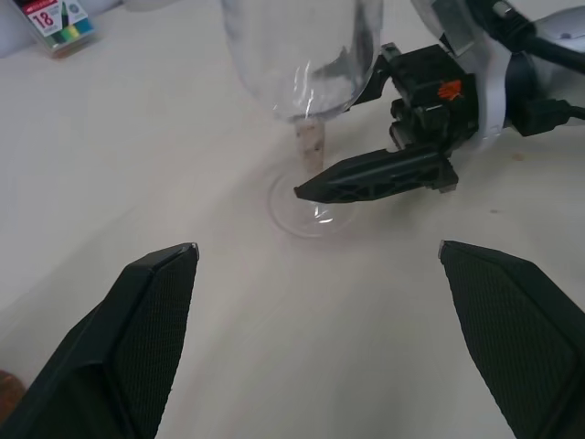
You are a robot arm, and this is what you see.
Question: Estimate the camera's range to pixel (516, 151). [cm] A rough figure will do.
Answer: Somewhere near 26 cm.

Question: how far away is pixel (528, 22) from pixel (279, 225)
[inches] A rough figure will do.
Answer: I get 7 in.

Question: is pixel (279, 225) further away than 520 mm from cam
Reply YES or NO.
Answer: NO

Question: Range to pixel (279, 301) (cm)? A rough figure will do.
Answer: I'd estimate 22 cm.

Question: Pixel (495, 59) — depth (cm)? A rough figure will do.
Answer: Roughly 17 cm.

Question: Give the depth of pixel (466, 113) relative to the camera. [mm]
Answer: Somewhere near 190 mm.

